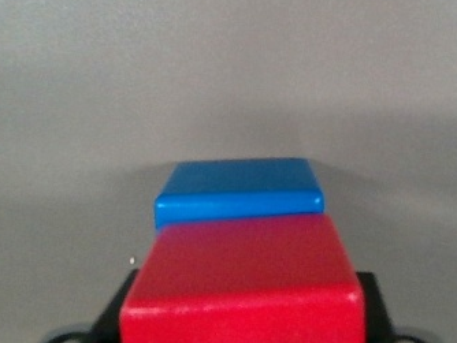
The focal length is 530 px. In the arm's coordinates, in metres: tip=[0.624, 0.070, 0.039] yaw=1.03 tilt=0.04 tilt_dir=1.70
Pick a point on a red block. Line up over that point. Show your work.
Red block: at (241, 304)
Spot straight below the gripper: (257, 299)
Error right in the picture: about -0.003 m
Error up in the picture: about 0.022 m
Picture right, in the arm's axes = (cos(yaw), sin(yaw)) = (cos(1.03), sin(1.03)) = (0.515, 0.857)
Picture up, in the arm's axes = (-sin(yaw), cos(yaw)) = (-0.857, 0.515)
Move = error right * picture right + error up * picture up = -0.003 * (0.515, 0.857) + 0.022 * (-0.857, 0.515) = (-0.020, 0.009) m
Target = tip + move = (0.624, 0.070) + (-0.020, 0.009) = (0.604, 0.079) m
Length of the move = sqrt((-0.020)^2 + 0.009^2) = 0.022 m
Already lined up (within 0.02 m)? 0.022 >= 0.02, so no
